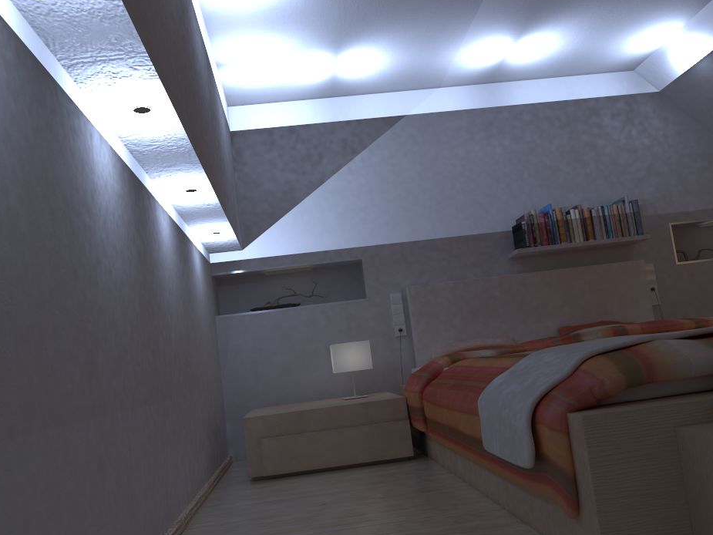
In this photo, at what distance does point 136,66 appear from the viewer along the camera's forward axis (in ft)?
5.89

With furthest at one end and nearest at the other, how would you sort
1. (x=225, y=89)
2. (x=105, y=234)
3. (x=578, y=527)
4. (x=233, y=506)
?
(x=225, y=89), (x=233, y=506), (x=105, y=234), (x=578, y=527)

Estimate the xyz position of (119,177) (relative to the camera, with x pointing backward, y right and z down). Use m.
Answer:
(-2.24, -0.78, -0.29)

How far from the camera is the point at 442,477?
2.96 metres

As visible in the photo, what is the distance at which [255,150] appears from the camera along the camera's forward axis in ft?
15.4

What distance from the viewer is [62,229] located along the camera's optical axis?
1.60 m

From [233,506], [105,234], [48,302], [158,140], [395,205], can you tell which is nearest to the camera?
[48,302]

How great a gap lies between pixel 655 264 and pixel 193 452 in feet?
11.3

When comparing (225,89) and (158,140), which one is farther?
(225,89)

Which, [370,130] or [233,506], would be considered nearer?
[233,506]

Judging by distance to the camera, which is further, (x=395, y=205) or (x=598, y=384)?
(x=395, y=205)

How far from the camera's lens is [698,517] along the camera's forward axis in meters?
1.50

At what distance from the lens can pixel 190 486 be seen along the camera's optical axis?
2856 millimetres

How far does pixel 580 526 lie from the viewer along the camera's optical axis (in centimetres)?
162

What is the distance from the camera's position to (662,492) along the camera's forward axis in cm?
154

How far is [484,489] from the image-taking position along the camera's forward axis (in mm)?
2492

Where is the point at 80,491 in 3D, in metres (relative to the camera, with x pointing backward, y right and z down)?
(-1.51, -0.61, 0.50)

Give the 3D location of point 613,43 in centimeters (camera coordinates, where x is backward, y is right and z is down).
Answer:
(-449, 167, -146)

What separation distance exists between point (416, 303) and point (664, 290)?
69.6 inches

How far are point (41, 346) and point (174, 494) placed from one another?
1.33 metres

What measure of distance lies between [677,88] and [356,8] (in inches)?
101

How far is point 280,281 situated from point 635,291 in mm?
2450

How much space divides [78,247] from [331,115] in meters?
3.28
